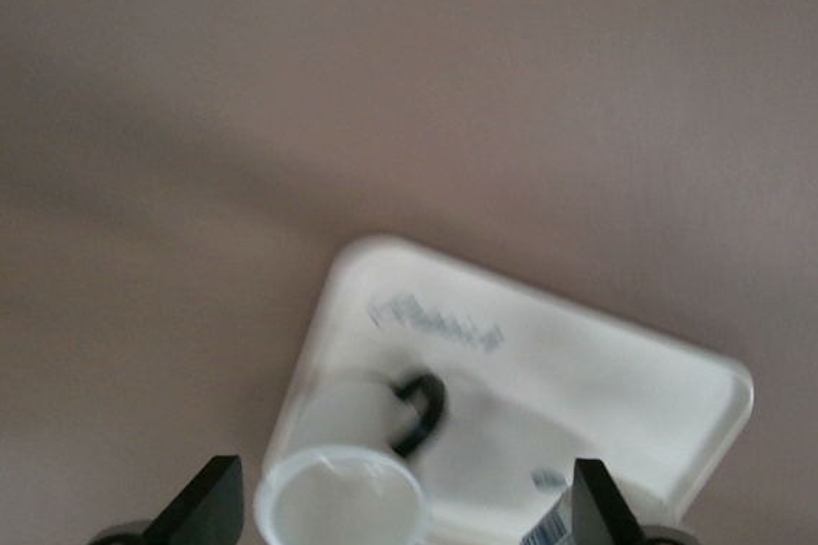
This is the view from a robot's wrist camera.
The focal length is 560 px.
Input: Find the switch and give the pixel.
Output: I'd need a view that shows the switch, and this one doesn't.
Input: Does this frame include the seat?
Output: nope
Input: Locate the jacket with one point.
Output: I don't see the jacket anywhere in the frame.
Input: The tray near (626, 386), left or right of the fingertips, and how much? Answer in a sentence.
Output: The lateral offset of the tray near (626, 386) from the gripper fingertips is 139mm right.
